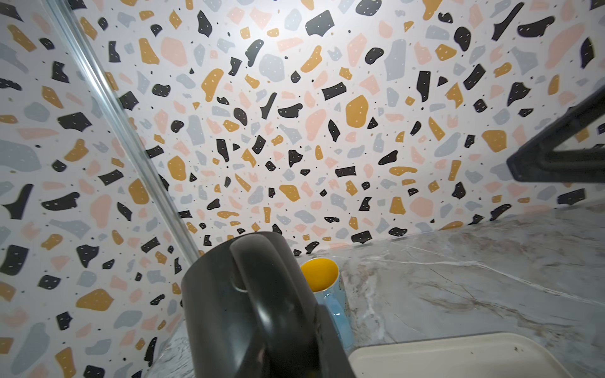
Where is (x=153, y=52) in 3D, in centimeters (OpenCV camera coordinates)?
(-33.7, -32.0, 49.5)

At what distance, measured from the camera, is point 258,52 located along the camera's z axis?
18.85 inches

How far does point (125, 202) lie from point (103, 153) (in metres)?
0.12

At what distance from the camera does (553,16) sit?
40.6cm

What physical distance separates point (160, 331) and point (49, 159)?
437 millimetres

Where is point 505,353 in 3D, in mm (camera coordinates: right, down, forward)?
(292, 202, 298)

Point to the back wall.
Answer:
(294, 42)

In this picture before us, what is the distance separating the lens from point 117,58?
0.51m

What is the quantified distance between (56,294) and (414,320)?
0.65m

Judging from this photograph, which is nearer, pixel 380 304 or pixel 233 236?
pixel 380 304

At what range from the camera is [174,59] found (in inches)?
19.58

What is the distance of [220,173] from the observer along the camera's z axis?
23.39 inches

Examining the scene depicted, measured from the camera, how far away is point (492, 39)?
42.9 cm

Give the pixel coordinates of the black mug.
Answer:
(248, 311)

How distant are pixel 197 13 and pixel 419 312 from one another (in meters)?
0.72

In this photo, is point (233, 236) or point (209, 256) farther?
point (233, 236)

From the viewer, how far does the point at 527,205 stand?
0.54 metres

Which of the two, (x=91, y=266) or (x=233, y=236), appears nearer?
(x=91, y=266)

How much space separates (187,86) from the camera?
1.696ft
